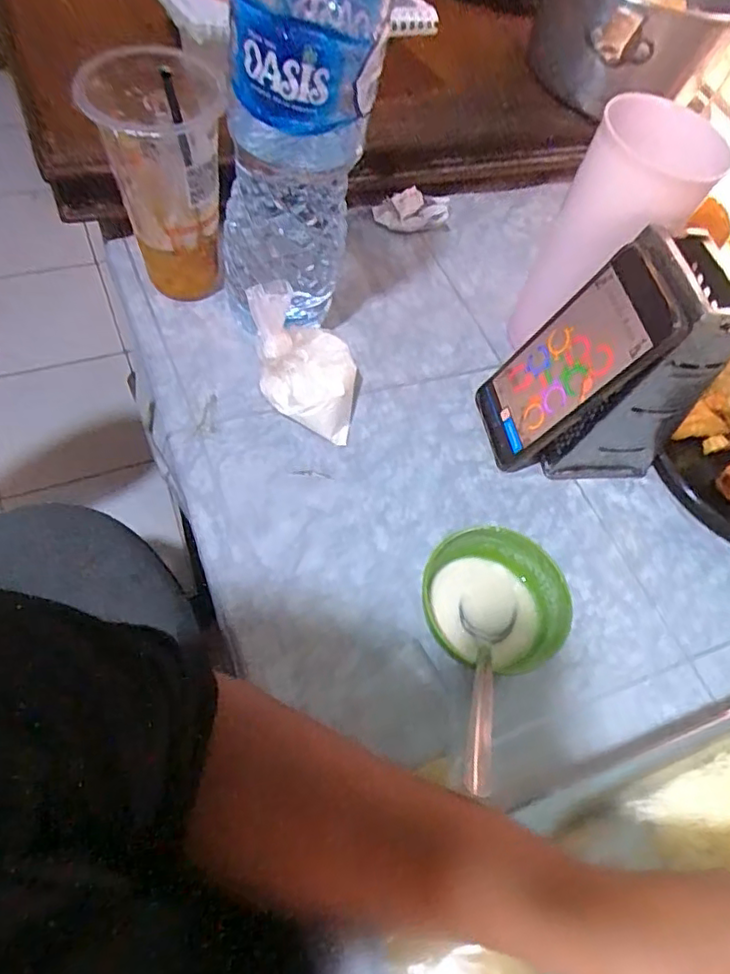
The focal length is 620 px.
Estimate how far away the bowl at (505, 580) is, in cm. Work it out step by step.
Edges: (421, 602), (572, 603)
Actual size ≈ 9.8 cm
Size in the image = √((572 - 421)² + (603 - 602)²) = 151 px
Distance = focal length · actual size / size in the image = 620 · 9.8 / 151 = 40.2 cm
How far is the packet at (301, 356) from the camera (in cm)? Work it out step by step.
Edges: (247, 290), (345, 445)
Actual size ≈ 13.4 cm
Size in the image = √((345 - 247)² + (445 - 290)²) = 183 px
Distance = focal length · actual size / size in the image = 620 · 13.4 / 183 = 45.4 cm
